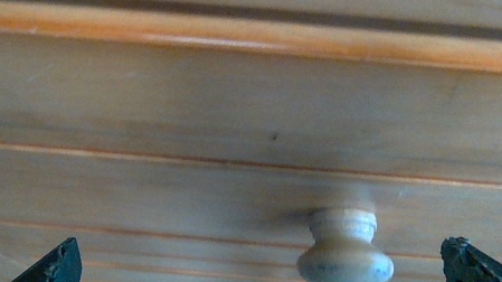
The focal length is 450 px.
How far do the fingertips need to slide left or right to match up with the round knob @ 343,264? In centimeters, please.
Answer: To be in line with the round knob @ 343,264, the fingertips should slide 2.2 centimeters to the right.
